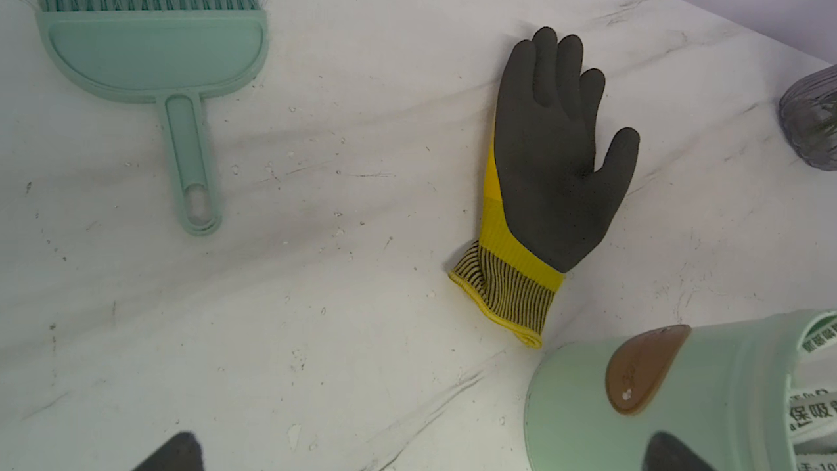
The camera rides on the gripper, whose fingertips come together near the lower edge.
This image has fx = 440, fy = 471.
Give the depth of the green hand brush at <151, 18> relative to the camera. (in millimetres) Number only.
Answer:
260
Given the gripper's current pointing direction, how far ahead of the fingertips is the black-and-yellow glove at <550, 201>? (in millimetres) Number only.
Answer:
222
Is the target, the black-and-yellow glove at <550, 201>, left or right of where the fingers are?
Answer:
right
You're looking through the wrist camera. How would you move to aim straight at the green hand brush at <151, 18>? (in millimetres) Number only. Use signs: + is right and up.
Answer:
[-162, 64]
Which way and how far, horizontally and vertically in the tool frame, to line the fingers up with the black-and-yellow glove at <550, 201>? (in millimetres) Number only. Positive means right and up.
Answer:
[87, -51]
